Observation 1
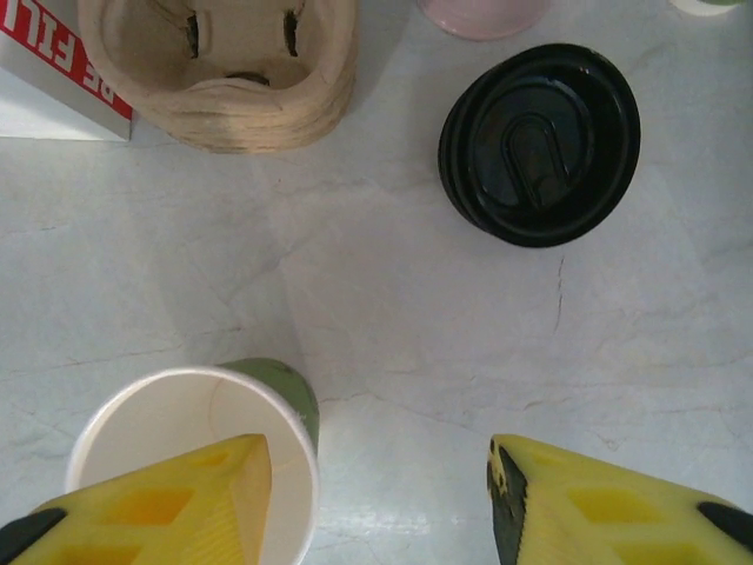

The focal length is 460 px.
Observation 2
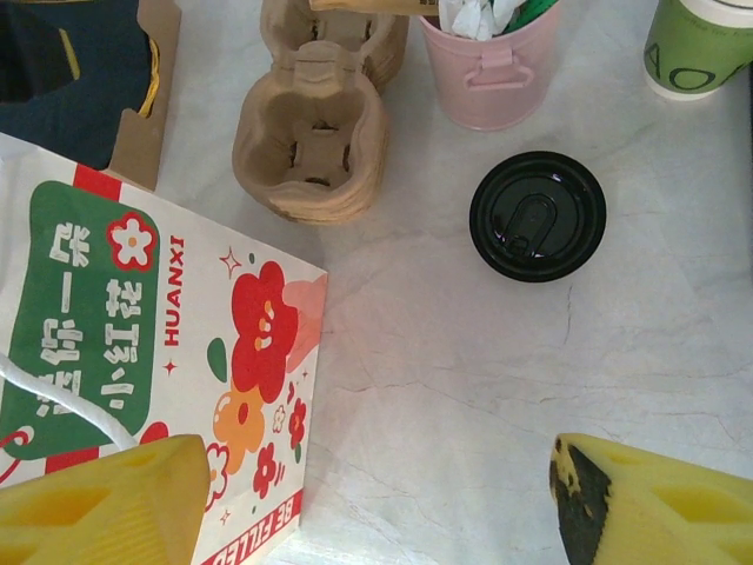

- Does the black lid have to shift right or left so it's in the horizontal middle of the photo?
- left
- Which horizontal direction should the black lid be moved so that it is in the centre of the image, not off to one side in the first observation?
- left
